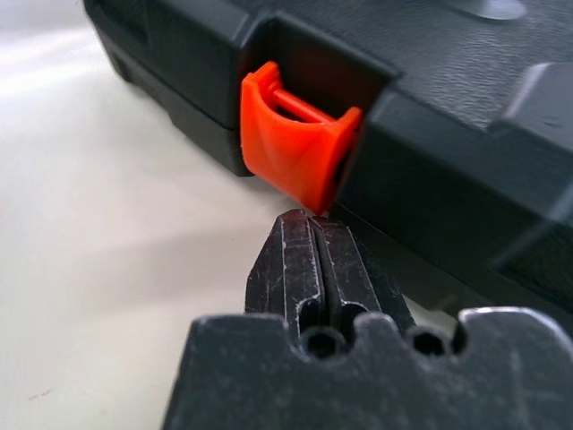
**Which is nearest the camera out of point [496, 287] and point [296, 386]?**
point [296, 386]

**Which is farther from the spot the photo was taken from, point [242, 129] or point [145, 181]?**
point [145, 181]

**Distance of the small orange latch at [295, 152] from the lens in m?**
0.081

**Compute the norm of the vector from the small orange latch at [295, 152] to point [430, 262]. [m]**
0.040

**What distance is there between point [496, 287] and point [242, 129] in m?**
0.070

